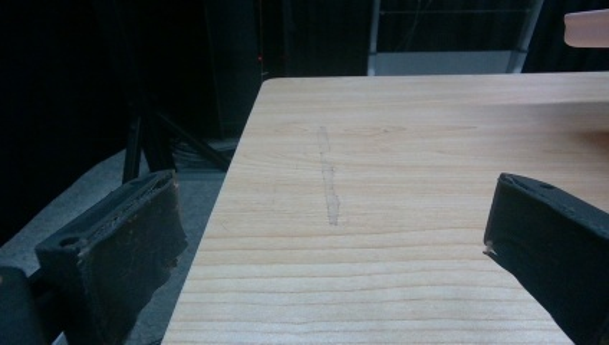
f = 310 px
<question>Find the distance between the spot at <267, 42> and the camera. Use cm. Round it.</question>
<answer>126</answer>
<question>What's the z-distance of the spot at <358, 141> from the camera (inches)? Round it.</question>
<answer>14</answer>
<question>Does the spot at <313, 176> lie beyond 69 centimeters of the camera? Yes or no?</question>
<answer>No</answer>
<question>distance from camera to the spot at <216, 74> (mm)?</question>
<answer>1337</answer>
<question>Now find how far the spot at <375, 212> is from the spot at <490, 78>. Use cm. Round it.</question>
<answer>40</answer>
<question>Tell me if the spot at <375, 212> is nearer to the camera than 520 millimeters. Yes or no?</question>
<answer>Yes</answer>
